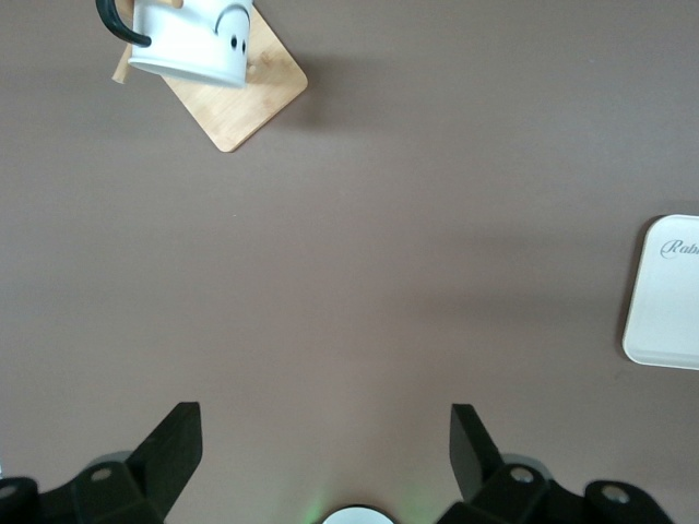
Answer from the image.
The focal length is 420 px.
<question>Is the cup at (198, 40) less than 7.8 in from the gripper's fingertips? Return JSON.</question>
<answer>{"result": false}</answer>
